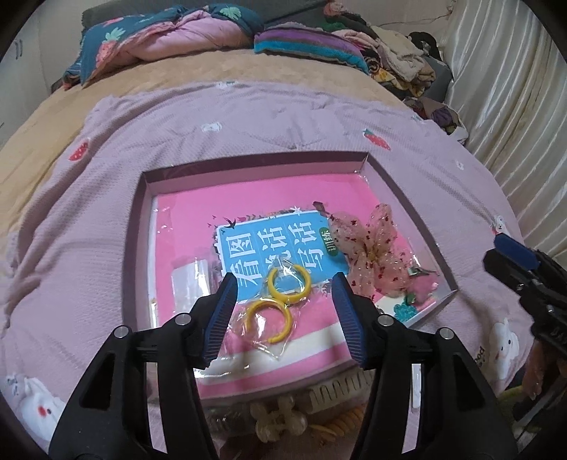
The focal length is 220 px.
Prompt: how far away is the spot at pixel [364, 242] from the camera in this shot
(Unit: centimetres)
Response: roughly 20.0 centimetres

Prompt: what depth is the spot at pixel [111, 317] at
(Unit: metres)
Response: roughly 0.141 metres

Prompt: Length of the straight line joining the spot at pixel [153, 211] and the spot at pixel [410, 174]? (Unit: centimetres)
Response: roughly 39.6 centimetres

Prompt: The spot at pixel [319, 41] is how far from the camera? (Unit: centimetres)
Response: roughly 77.1 centimetres

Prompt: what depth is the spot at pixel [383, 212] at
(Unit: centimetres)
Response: roughly 20.5 centimetres

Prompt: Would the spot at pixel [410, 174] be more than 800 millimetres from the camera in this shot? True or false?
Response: false

